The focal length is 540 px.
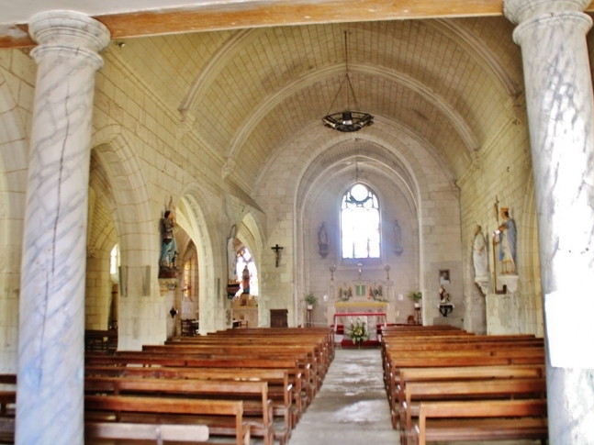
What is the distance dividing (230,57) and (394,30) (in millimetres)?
3828

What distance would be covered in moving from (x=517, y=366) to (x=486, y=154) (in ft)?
27.5

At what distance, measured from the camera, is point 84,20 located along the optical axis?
4.41 meters

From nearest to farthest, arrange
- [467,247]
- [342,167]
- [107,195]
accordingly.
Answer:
[107,195] → [467,247] → [342,167]

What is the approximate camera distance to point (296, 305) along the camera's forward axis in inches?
718

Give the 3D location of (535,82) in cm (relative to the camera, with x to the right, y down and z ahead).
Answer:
(184, -108, 409)

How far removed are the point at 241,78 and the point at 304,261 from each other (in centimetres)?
1176

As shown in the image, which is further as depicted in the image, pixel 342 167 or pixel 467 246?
pixel 342 167

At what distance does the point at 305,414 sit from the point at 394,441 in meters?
1.65

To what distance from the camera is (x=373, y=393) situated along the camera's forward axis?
27.9ft

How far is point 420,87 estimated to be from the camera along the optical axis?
45.4ft

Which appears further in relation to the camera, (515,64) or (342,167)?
(342,167)

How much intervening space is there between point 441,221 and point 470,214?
5.89 feet

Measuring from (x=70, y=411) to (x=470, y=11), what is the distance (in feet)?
14.7

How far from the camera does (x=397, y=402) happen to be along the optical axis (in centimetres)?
611

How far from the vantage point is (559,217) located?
380 centimetres

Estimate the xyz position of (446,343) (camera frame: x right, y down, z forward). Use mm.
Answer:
(2334, 1890, 8314)

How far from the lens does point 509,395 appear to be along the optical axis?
5644 mm

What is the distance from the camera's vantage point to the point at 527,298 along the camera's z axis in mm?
9954

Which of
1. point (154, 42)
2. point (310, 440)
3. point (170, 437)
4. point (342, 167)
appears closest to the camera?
point (170, 437)

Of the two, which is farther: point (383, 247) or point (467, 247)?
point (383, 247)

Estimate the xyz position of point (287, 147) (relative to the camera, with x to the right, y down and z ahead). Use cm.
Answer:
(-30, -250, 1782)

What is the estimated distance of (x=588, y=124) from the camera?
390cm
